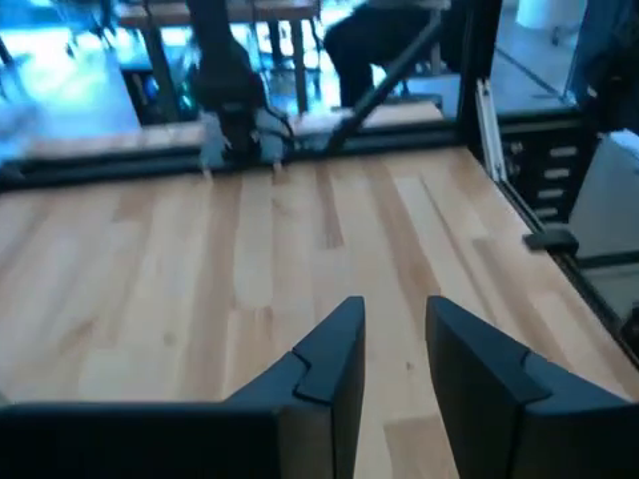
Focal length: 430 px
which is deeper the spot at pixel 105,181 or the spot at pixel 238,280
Tell me briefly. Answer: Farther: the spot at pixel 105,181
So how far away from us is the spot at pixel 107,105 in this picture (centimetres)? Roughly is fine. Tell me briefly. Answer: Somewhere near 337 centimeters.
hey which is further back, the spot at pixel 320,229 or the spot at pixel 595,185
Tell me briefly. Answer: The spot at pixel 595,185 is further.
What's the range from the camera to the spot at pixel 77,105 (centimetres)? Roughly is fine. Tell me briefly. Answer: I'd say 341 centimeters.
What's the depth of the spot at pixel 220,96 in this frame (centimetres)? Roughly is fine. Tell me briefly. Answer: Maybe 61 centimeters.
